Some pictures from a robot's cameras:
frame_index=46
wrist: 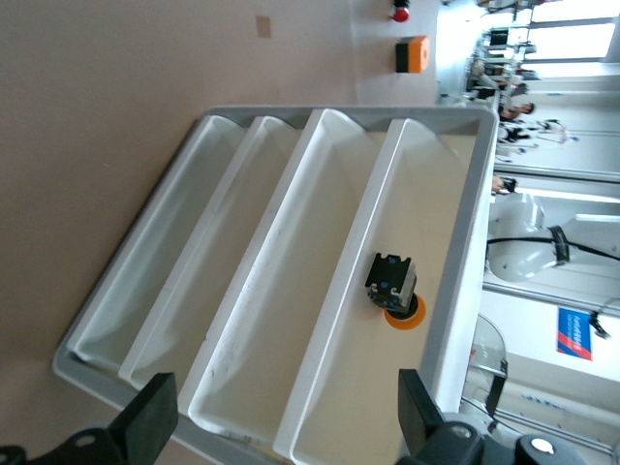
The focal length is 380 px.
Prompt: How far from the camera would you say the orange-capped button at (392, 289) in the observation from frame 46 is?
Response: The camera is 27.6cm from the orange-capped button at (392, 289) in the observation from frame 46.

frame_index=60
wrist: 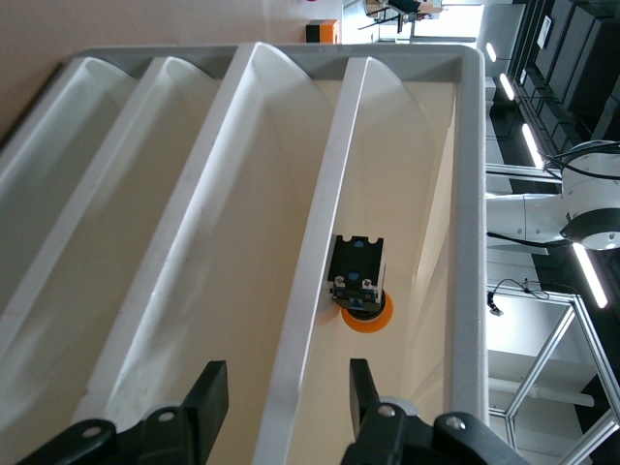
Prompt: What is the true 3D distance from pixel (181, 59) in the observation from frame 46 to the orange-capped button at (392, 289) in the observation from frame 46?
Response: They're about 29.4cm apart.

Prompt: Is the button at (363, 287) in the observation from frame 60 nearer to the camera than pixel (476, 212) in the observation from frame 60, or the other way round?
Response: That would be pixel (476, 212) in the observation from frame 60.

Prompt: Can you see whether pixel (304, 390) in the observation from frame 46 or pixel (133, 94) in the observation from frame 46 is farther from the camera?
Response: Pixel (133, 94) in the observation from frame 46 is the more distant one.

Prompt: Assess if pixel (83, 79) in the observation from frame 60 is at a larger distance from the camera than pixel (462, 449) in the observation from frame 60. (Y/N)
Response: Y

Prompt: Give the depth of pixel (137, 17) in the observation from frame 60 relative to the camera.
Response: Its depth is about 33.9cm.

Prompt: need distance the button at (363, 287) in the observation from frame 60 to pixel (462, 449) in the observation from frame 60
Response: Just about 12.1cm.

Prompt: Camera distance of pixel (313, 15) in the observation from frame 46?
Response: Its depth is about 55.7cm.

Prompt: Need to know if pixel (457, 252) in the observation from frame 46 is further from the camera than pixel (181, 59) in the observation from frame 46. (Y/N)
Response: N

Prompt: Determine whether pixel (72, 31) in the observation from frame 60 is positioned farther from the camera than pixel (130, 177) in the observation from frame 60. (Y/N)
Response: Y

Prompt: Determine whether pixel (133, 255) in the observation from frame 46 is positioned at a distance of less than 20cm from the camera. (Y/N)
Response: N

